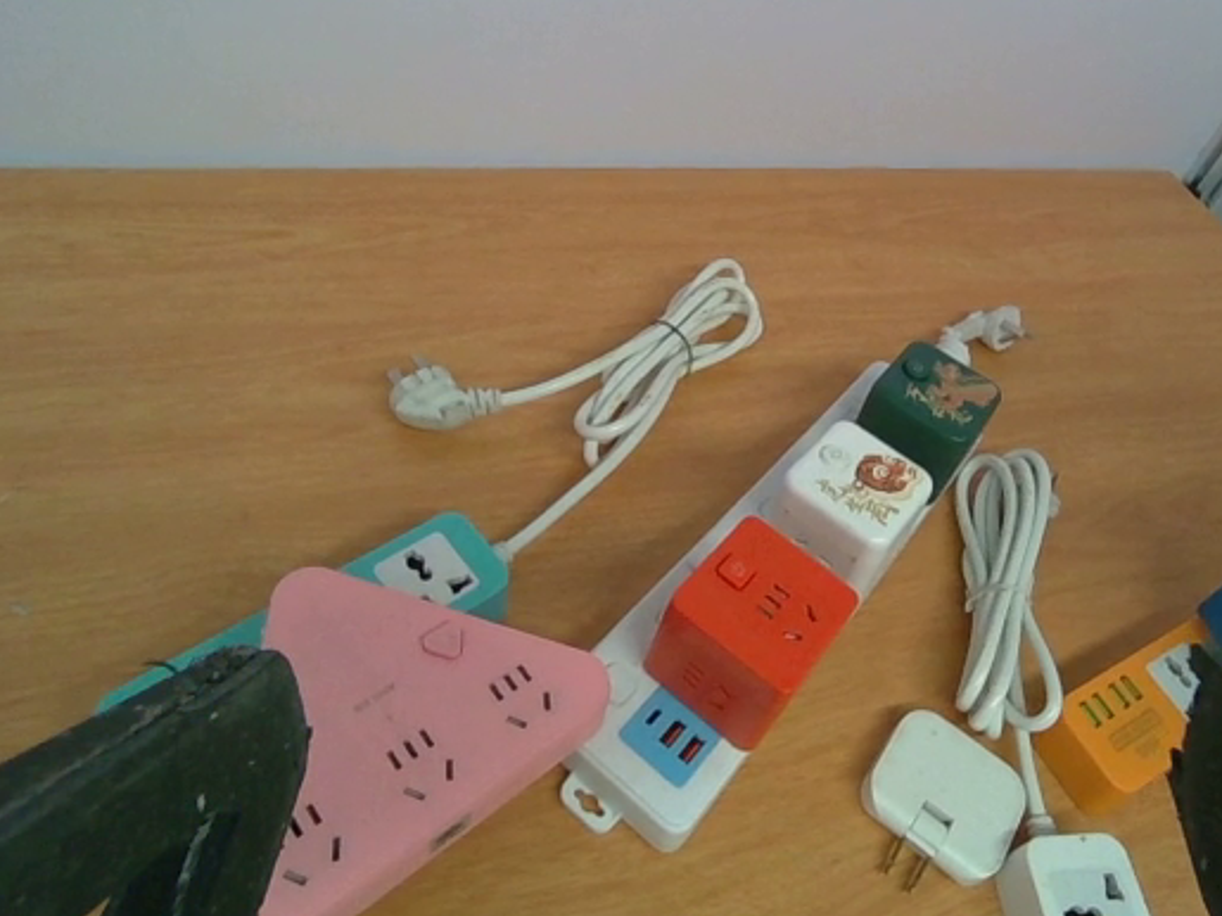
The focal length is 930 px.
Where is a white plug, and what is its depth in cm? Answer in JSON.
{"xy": [950, 803], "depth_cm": 40.4}
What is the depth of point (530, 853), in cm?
36.7
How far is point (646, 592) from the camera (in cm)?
45.9
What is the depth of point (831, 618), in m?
0.370
